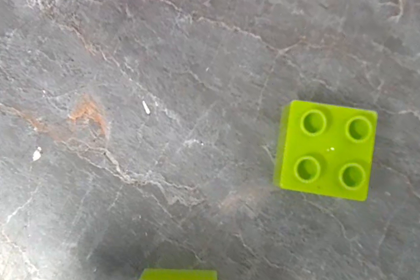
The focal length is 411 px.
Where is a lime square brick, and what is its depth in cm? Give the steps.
Position in the image: (324, 149)
Edges: (278, 143), (372, 156)
Apparent size = √((372 - 278)² + (156 - 143)²) = 95 px
True size ≈ 3.4 cm
Distance from the camera = focal length · true size / apparent size = 411 · 3.4 / 95 = 14.7 cm
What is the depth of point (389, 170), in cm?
17.0
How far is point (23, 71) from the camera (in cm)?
18.5
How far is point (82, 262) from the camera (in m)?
0.18
